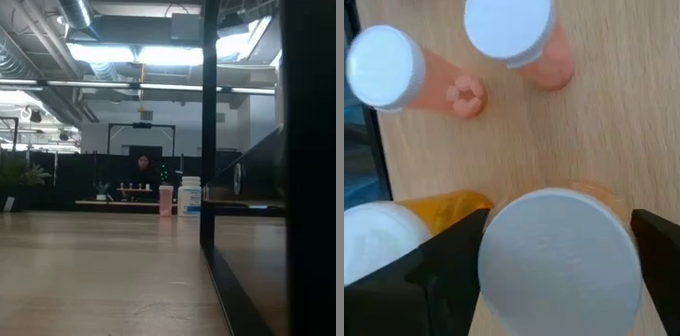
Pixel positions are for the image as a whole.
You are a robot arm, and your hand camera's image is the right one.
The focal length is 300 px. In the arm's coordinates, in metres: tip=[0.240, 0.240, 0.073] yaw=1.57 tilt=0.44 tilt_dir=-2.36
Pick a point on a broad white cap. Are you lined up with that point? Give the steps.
Broad white cap: pixel (560, 261)
Spot straight below the gripper: (563, 217)
Offset right in the picture ≈ 0.005 m
Offset up in the picture ≈ -0.006 m
Picture right, in the arm's axes = (cos(yaw), sin(yaw)) = (cos(1.57), sin(1.57)) = (0.001, 1.000)
Picture up, in the arm's axes = (-sin(yaw), cos(yaw)) = (-1.000, 0.001)
Move = offset right × picture right + offset up × picture up = 0.005 × (0.001, 1.000) + (-0.006) × (-1.000, 0.001) = (0.006, 0.005) m
Target = tip + move = (0.240, 0.240) + (0.006, 0.005) = (0.246, 0.245) m
Distance to move = √(0.006² + 0.005²) = 0.008 m
Lined up (within 0.02 m)? 0.008 < 0.02, so yes
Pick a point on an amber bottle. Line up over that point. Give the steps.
Amber bottle: pixel (391, 238)
Spot straight below the gripper: (563, 217)
Offset right in the picture ≈ -0.052 m
Offset up in the picture ≈ -0.005 m
Picture right, in the arm's axes = (cos(yaw), sin(yaw)) = (cos(1.57), sin(1.57)) = (0.001, 1.000)
Picture up, in the arm's axes = (-sin(yaw), cos(yaw)) = (-1.000, 0.001)
Move = offset right × picture right + offset up × picture up = -0.052 × (0.001, 1.000) + (-0.005) × (-1.000, 0.001) = (0.005, -0.052) m
Target = tip + move = (0.240, 0.240) + (0.005, -0.052) = (0.245, 0.188) m
Distance to move = √(0.005² + (-0.052)²) = 0.052 m
Lined up before moving (within 0.02 m)? 0.052 ≥ 0.02, so no
